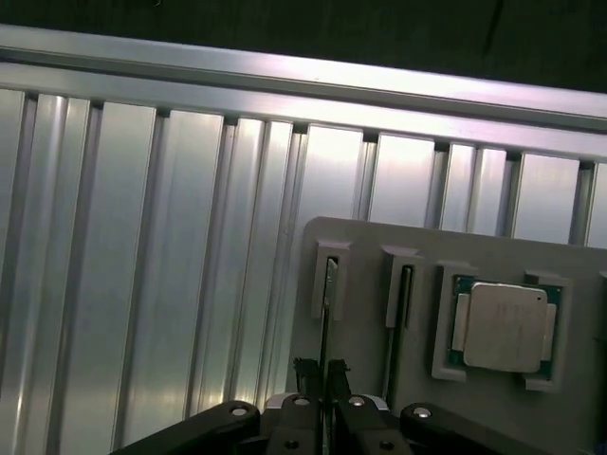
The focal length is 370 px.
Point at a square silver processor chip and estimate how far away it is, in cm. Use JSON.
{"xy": [506, 313], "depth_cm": 18.2}
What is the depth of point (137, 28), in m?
1.035
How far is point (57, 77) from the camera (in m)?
0.215
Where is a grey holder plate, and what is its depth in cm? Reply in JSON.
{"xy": [393, 313], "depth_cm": 17.8}
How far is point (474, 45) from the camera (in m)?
1.018
